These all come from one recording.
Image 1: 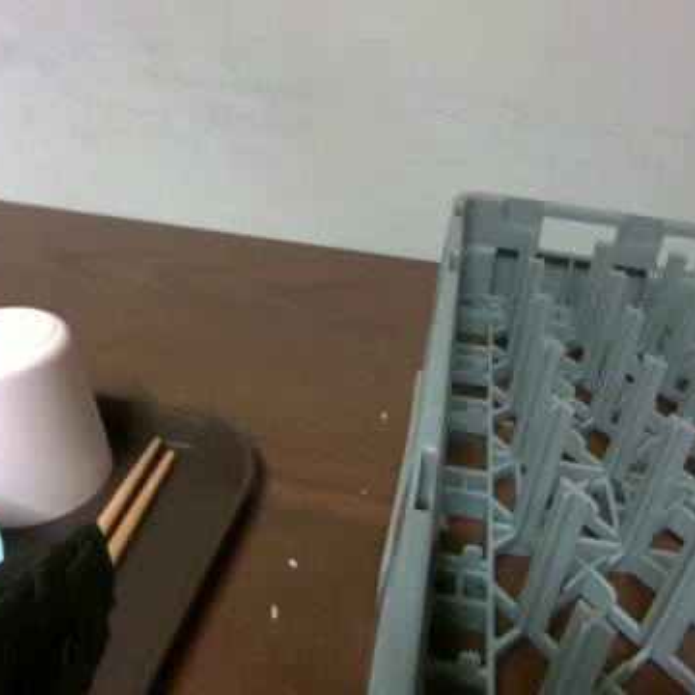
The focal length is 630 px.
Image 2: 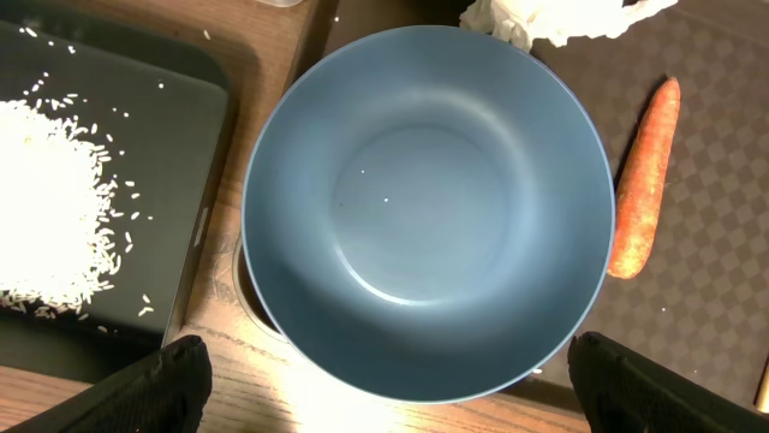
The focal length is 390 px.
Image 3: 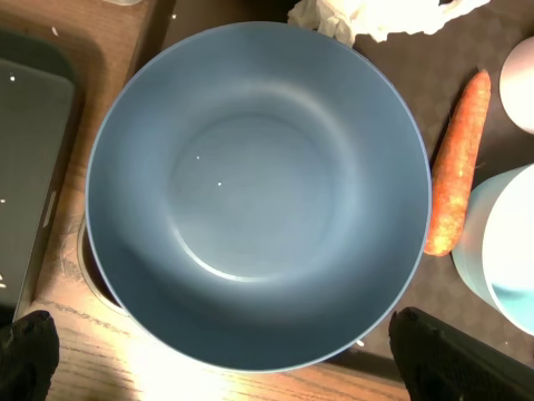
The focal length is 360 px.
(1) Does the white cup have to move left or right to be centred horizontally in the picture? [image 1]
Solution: Right.
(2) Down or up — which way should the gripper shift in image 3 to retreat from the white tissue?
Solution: Down.
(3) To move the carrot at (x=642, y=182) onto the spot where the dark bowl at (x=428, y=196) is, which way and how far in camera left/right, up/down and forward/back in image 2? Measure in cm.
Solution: Left by 13 cm, down by 1 cm and forward by 1 cm.
